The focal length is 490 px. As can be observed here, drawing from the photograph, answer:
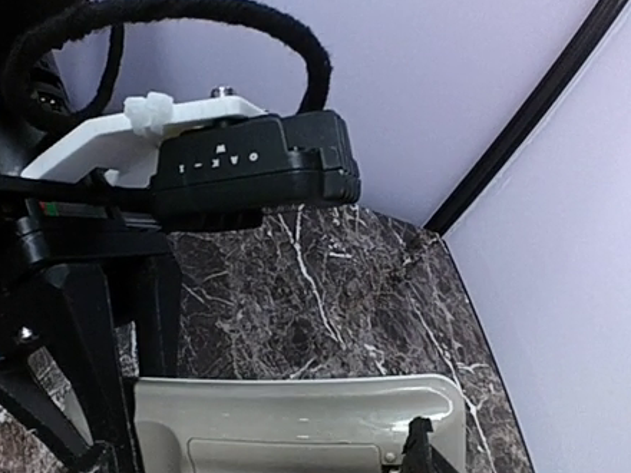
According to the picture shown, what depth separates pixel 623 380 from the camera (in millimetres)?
531

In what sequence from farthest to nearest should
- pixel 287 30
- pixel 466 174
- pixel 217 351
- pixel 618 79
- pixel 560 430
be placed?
pixel 466 174
pixel 618 79
pixel 560 430
pixel 217 351
pixel 287 30

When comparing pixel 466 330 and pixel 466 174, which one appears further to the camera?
pixel 466 174

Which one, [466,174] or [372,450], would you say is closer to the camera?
[372,450]

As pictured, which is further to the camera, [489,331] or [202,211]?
[489,331]

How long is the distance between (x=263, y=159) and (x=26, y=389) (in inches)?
4.27

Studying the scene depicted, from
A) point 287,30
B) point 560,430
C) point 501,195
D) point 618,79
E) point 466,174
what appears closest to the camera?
point 287,30

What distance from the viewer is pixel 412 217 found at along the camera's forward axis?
0.920m

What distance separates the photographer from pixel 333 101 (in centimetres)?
71.6

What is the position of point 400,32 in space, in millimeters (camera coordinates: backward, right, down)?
(-654, 127, -288)

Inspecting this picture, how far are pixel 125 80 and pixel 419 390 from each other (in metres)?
0.632

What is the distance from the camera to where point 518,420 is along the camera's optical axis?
2.132ft

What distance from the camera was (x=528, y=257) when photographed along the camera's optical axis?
730 mm

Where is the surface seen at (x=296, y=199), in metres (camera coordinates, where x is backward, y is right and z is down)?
(-0.119, -0.005, -0.009)

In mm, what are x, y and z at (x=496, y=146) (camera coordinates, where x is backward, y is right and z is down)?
(-819, 322, -154)

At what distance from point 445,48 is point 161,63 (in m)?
0.414

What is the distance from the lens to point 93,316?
128mm

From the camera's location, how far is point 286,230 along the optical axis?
651 millimetres

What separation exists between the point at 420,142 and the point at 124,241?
70.9 cm

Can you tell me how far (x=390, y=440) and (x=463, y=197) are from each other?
805 mm

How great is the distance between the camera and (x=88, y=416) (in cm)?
12.9

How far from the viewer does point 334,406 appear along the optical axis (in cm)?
12.6

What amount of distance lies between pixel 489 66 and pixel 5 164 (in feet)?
2.425
